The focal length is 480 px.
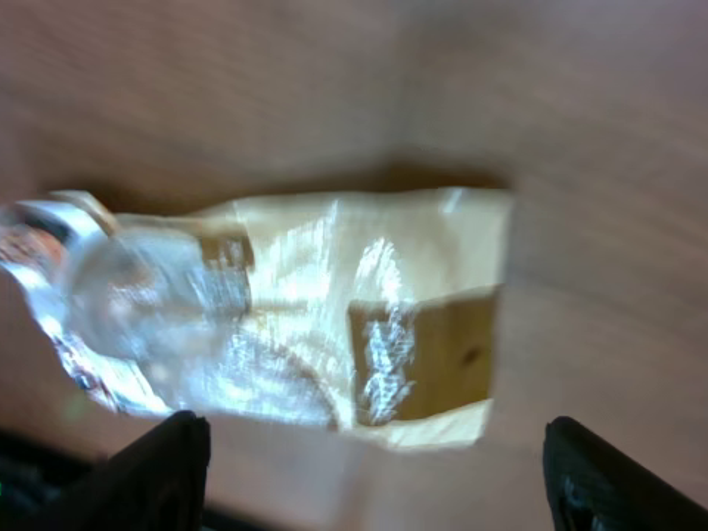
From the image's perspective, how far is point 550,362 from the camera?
8.52 inches

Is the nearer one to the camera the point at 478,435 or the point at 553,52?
the point at 553,52

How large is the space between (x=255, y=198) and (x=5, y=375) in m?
0.268

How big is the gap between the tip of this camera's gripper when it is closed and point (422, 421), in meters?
0.143

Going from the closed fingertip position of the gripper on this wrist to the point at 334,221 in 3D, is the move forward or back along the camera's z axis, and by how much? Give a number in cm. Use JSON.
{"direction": "forward", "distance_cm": 9.1}

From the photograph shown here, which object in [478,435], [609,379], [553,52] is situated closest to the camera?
[553,52]

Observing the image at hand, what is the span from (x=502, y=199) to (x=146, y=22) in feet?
0.485

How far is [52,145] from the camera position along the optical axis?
22.3cm

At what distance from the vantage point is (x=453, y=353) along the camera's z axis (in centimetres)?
20.7

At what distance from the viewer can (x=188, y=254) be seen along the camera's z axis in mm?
207

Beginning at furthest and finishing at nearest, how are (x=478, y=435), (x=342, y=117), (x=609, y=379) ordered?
1. (x=478, y=435)
2. (x=609, y=379)
3. (x=342, y=117)

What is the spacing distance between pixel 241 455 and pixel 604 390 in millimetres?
234

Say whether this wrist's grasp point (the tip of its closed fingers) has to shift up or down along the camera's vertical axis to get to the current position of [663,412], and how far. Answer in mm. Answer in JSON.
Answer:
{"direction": "down", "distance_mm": 35}

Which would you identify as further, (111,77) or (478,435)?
(478,435)

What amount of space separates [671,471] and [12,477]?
0.445 m

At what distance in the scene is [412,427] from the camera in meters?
0.233

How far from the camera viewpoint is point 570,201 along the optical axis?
0.173m

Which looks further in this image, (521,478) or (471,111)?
(521,478)

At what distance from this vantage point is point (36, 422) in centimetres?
37.7

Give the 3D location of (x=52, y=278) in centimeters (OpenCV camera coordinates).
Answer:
(-13.8, 0.6, 22.9)

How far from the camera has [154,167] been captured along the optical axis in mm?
215

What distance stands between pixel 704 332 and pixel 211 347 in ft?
0.704

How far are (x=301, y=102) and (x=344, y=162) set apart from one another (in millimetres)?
28

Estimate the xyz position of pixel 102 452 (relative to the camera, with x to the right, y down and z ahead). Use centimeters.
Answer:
(-19.1, 14.2, 37.6)

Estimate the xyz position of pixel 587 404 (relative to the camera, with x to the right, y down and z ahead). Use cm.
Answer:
(11.4, 6.8, 22.4)

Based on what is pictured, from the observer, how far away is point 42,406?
1.183 ft

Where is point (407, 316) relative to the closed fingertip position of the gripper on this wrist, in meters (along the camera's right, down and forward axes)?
(0.016, -0.014, 0.101)
